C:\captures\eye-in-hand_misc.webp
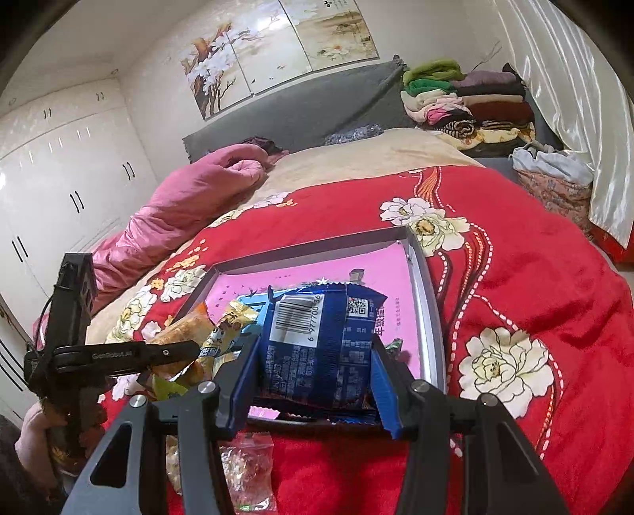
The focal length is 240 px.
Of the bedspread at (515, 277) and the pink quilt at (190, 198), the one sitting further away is the pink quilt.
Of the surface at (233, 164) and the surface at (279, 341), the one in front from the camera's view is the surface at (279, 341).
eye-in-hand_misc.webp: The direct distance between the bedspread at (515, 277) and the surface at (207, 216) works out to 90 cm.
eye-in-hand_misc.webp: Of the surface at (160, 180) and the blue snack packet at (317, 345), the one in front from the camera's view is the blue snack packet at (317, 345).
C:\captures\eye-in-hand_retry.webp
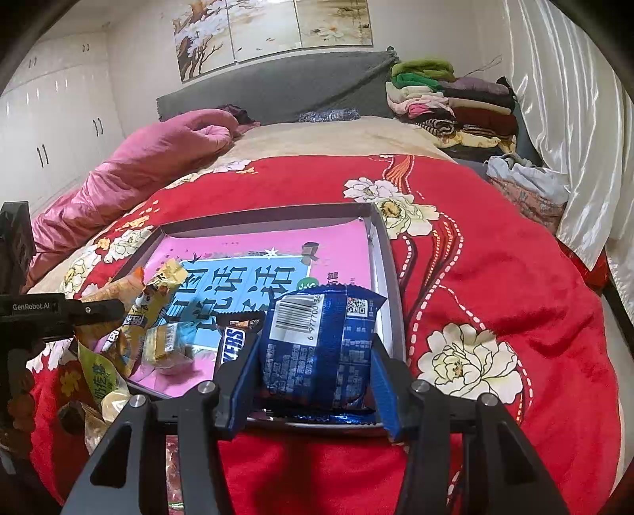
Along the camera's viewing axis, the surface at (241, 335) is 16 cm out.
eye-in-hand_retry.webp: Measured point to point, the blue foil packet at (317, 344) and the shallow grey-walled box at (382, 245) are 14 cm apart.
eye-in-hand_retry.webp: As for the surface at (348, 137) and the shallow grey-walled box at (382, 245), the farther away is the surface at (348, 137).
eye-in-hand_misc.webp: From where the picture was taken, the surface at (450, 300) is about 20 cm away.
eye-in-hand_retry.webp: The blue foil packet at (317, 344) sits 11 cm from the camera.
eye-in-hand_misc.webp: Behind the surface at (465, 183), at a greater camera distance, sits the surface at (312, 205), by 13 cm.
